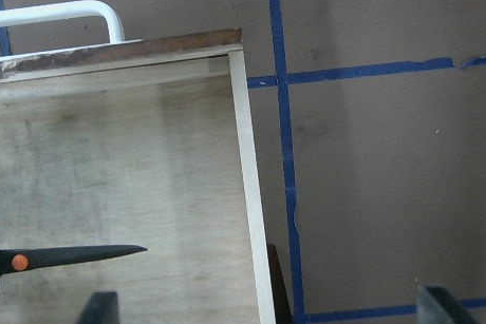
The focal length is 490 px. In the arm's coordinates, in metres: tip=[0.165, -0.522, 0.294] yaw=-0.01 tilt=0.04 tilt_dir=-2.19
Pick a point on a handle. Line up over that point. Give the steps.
Handle: at (83, 7)
Going straight down, the gripper lands at: (253, 185)
Gap right in the picture ≈ -0.106 m
Gap up in the picture ≈ 0.112 m
Picture right, in the arm's axes = (cos(yaw), sin(yaw)) = (cos(-0.01), sin(-0.01)) = (1.000, -0.010)
Picture up, in the arm's axes = (-sin(yaw), cos(yaw)) = (0.010, 1.000)
Move = gap right · picture right + gap up · picture up = -0.106 · (1.000, -0.010) + 0.112 · (0.010, 1.000) = (-0.105, 0.113) m
Target = tip + move = (0.165, -0.522) + (-0.105, 0.113) = (0.060, -0.409) m
Length of the move = √((-0.105)² + 0.113²) = 0.154 m
Lined up before the move (within 0.02 m)? 0.154 ≥ 0.02, so no
